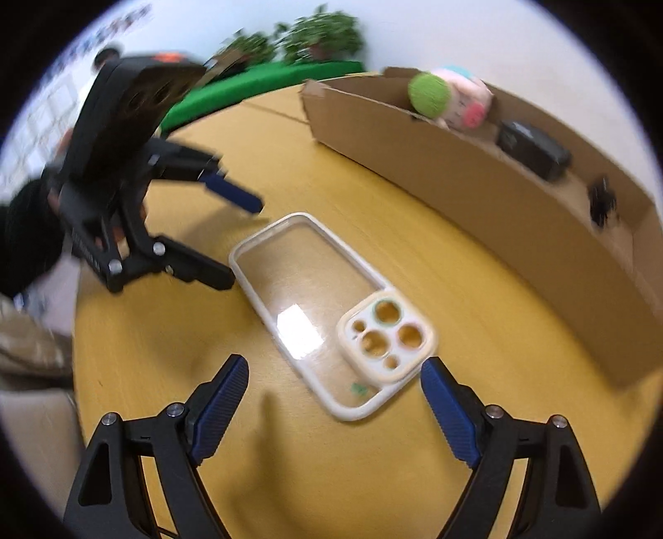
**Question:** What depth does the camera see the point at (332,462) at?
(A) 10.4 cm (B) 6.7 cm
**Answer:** (A)

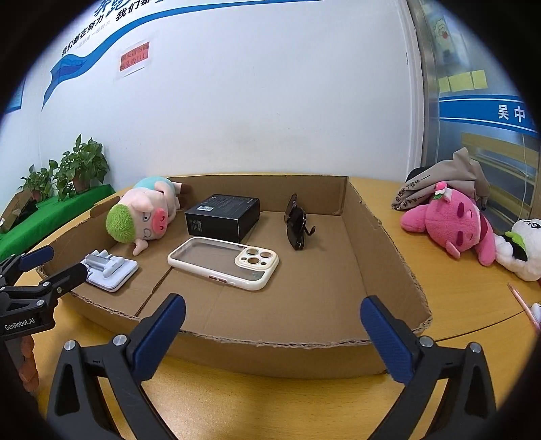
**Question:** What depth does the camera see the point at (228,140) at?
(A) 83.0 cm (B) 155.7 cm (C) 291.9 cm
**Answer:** (A)

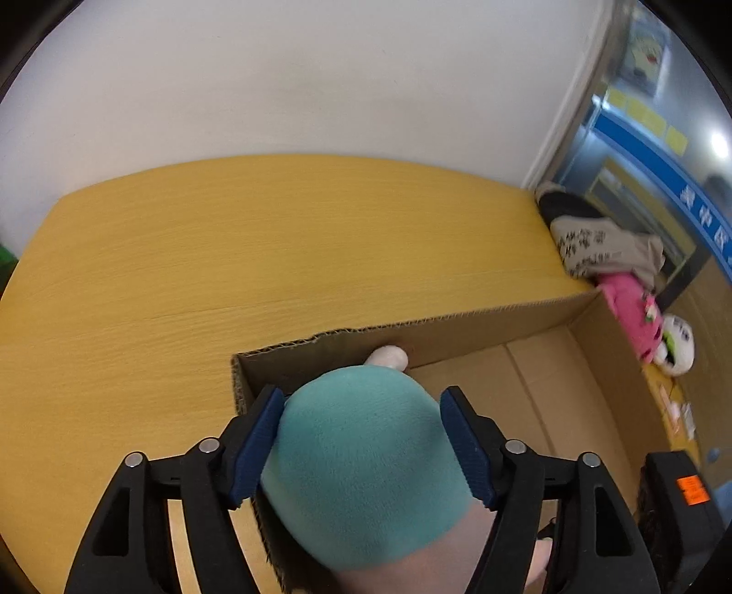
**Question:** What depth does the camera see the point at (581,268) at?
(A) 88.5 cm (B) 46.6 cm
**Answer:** (B)

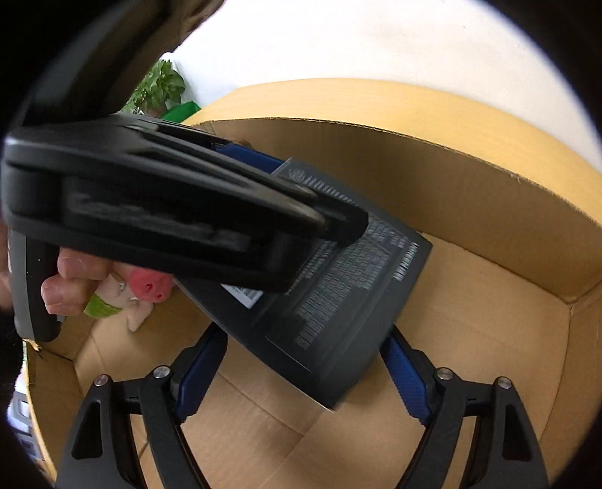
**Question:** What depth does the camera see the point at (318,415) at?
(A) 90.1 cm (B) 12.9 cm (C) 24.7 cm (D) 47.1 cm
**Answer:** (B)

